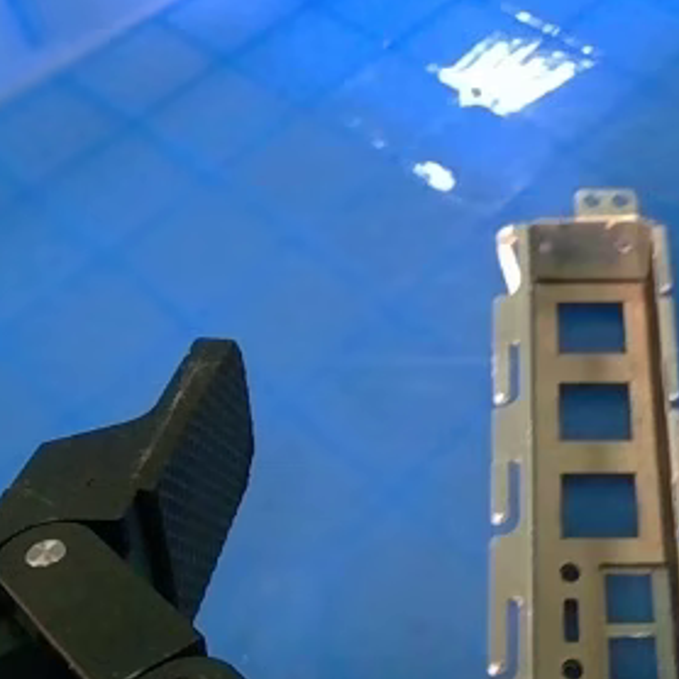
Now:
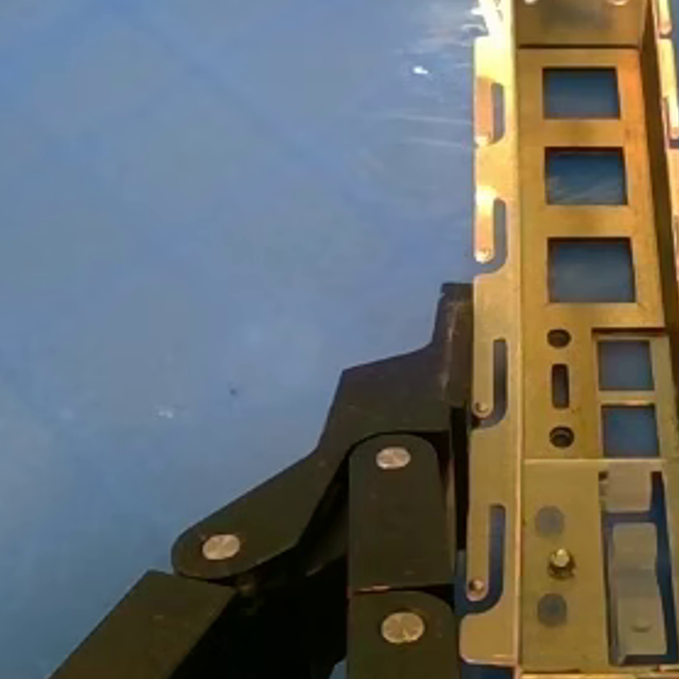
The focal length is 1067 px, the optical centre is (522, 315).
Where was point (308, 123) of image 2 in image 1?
[295, 368]
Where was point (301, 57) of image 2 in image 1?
[284, 302]
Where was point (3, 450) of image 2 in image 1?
out of view
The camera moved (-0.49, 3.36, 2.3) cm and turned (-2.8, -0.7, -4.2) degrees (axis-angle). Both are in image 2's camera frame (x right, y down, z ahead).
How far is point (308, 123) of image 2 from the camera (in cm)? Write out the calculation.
In image 1: (295, 368)
Lens distortion: small
Without the rotation = (295, 368) rotated by (2.8, 0.7, 4.2) degrees = (307, 300)
Shift in y = 300 - 123 = 177 px
Pixels from centre = 300 - 315 = -15 px
Depth = (focal length × move down - pixels from centre × move ahead) / shift = (1067 × 3.36 - (-15) × 2.3) / 177 = (3585.12 - (-34.5)) / 177 = 3619.62 / 177 = 20.4 cm
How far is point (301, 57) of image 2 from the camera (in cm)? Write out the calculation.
In image 1: (284, 302)
Lens distortion: small
Without the rotation = (284, 302) rotated by (2.8, 0.7, 4.2) degrees = (301, 233)
Shift in y = 233 - 57 = 176 px
Pixels from centre = 233 - 315 = -82 px
Depth = (focal length × move down - pixels from centre × move ahead) / shift = (1067 × 3.36 - (-82) × 2.3) / 176 = (3585.12 - (-188.6)) / 176 = 3773.72 / 176 = 21.4 cm
